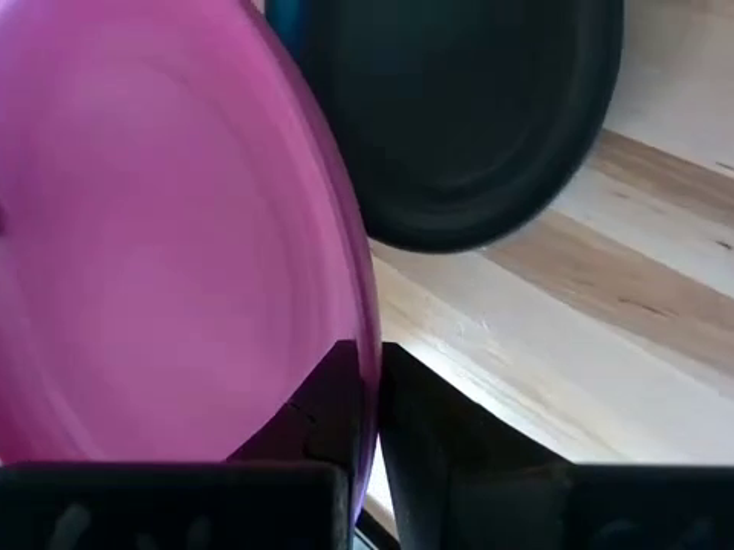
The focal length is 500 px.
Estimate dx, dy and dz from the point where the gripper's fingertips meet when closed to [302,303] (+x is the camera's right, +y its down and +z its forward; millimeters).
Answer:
(-18, -13, 15)

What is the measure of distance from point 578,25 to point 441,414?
19.0cm

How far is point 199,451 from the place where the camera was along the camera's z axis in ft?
0.531

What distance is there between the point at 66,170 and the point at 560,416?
281 mm

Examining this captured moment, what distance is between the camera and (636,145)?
21.9cm

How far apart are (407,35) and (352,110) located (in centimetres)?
5.6

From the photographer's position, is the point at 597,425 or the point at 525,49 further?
the point at 597,425

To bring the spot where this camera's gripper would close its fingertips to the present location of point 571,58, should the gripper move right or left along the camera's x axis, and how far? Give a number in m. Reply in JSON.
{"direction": "right", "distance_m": 0.081}

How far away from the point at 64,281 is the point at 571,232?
0.227 m

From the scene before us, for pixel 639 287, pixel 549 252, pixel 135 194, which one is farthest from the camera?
pixel 549 252

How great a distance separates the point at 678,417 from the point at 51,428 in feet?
0.934

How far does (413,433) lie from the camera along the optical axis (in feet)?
0.242

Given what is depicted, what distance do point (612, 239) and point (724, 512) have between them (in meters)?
0.222

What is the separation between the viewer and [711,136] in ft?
0.662

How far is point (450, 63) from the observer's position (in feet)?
0.816

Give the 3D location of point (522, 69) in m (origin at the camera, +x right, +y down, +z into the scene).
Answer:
(0.069, -0.092, 0.226)

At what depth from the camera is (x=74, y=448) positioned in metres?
0.181

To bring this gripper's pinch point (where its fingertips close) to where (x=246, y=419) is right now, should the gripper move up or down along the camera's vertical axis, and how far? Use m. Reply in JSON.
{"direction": "down", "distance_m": 0.025}

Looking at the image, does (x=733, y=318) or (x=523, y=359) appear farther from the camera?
(x=523, y=359)

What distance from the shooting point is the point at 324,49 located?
0.958ft

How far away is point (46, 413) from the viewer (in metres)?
0.183

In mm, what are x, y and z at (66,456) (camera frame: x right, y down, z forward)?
(-115, 69, 178)

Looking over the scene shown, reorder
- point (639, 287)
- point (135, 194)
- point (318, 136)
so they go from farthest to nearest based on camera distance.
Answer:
point (639, 287) > point (135, 194) > point (318, 136)

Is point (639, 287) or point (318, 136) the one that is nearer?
point (318, 136)

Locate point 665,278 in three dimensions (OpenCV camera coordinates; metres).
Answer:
(0.133, 0.002, 0.232)

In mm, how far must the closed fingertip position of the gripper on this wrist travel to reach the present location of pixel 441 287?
213

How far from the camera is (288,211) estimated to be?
11.7 cm
